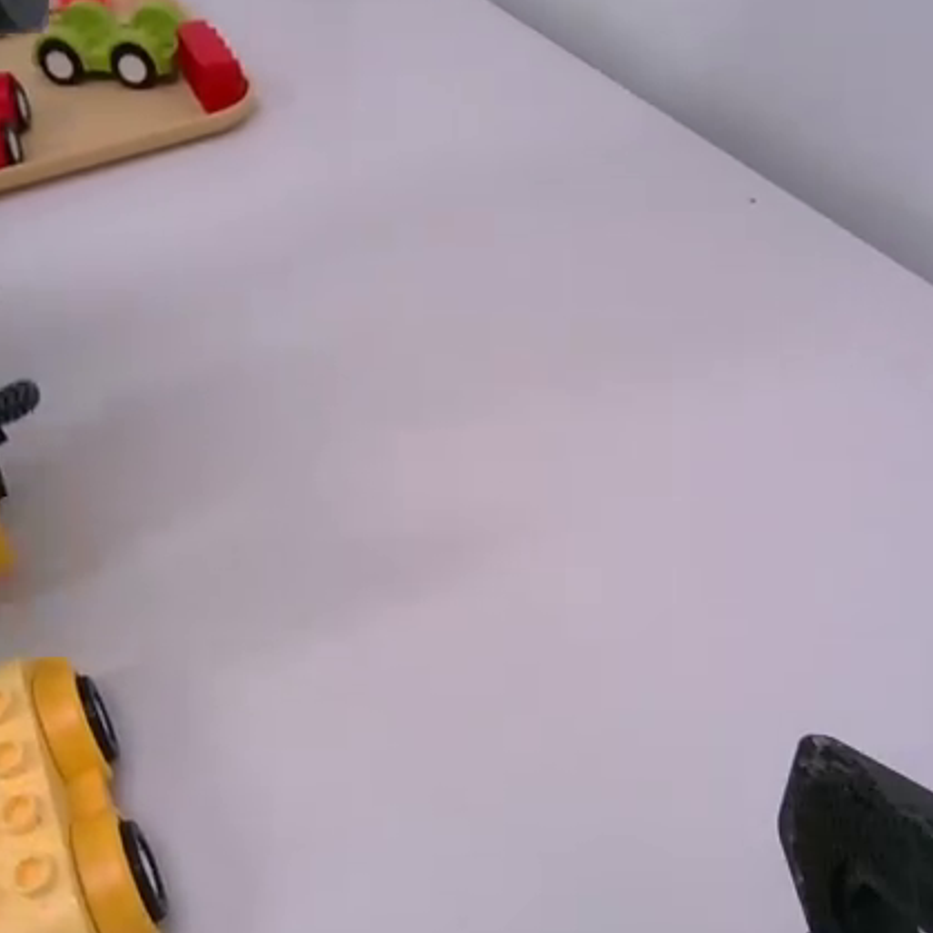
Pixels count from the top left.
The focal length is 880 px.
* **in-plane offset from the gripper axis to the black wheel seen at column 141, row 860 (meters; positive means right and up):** (-0.055, -0.113)
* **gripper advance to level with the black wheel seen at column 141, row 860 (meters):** 0.086
